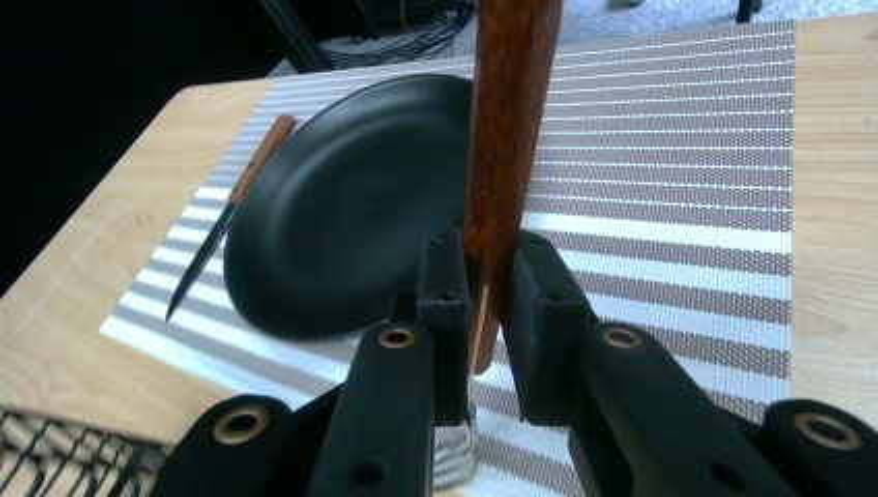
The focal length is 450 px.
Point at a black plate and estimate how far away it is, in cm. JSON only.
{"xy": [355, 193], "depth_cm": 31.8}
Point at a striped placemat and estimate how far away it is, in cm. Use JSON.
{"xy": [659, 195], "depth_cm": 23.5}
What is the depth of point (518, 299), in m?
0.088
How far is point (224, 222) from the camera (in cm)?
37.7
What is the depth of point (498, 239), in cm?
8.8
